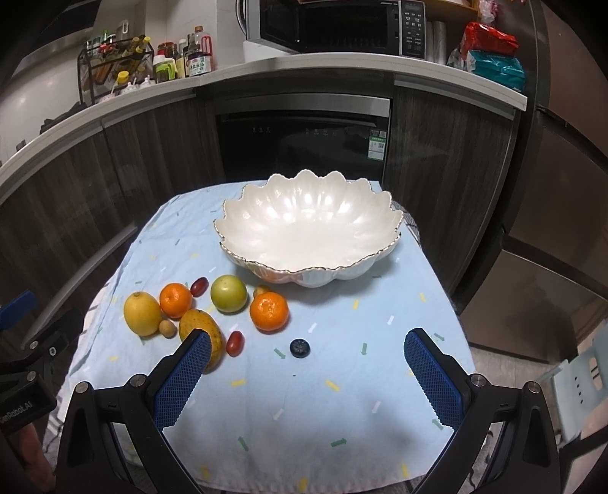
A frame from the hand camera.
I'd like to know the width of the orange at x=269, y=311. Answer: The orange at x=269, y=311: about 4.4 centimetres.
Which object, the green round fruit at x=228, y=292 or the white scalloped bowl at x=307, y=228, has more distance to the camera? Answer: The white scalloped bowl is more distant.
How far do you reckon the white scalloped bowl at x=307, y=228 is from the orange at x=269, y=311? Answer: About 19.6 centimetres apart.
